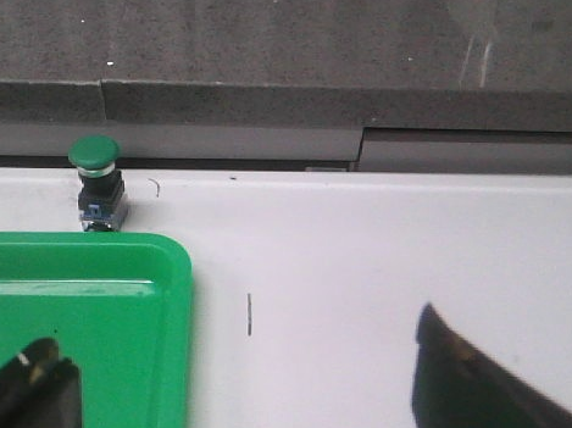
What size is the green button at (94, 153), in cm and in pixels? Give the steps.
True span: about 3.8 cm
Opposite edges: (68, 153), (118, 153)
Span in pixels = 118 - 68 = 50 px
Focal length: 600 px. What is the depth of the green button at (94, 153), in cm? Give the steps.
Distance = focal length * true span / span in pixels = 600 * 3.8 / 50 = 45.6 cm
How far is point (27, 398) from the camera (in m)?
0.093
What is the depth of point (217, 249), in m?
0.488
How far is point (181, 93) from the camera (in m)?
0.505
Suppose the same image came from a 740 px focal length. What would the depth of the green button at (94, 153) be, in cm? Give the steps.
Distance = focal length * true span / span in pixels = 740 * 3.8 / 50 = 56.2 cm
